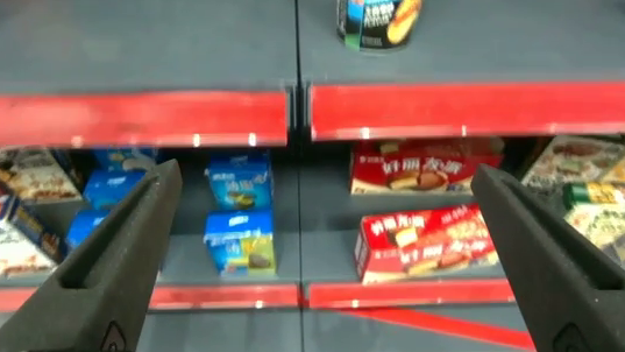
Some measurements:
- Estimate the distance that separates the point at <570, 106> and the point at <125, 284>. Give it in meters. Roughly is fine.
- Roughly 0.36 m.
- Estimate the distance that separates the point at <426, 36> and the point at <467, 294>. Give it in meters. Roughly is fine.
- Roughly 0.51 m.
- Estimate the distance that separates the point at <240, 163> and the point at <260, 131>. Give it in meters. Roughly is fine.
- Roughly 0.31 m.
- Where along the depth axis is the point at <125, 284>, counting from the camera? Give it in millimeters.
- 83 mm, roughly.
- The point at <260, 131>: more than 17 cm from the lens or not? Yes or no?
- Yes
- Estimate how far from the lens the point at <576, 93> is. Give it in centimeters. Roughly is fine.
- Roughly 31 cm from the viewpoint.
